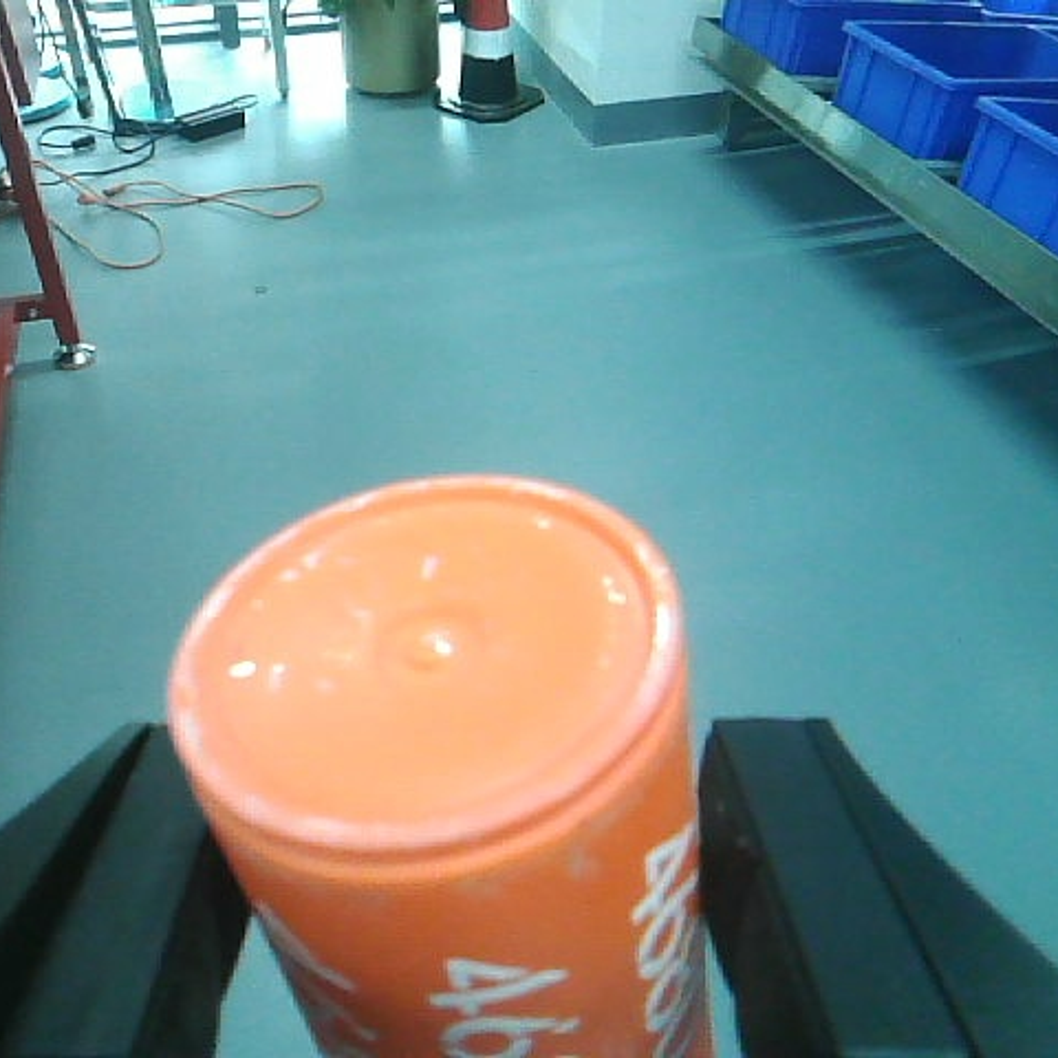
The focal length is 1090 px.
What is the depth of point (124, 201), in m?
2.562
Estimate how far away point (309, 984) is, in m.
0.105
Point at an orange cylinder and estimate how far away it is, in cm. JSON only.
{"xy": [430, 660], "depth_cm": 10.4}
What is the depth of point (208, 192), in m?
2.584
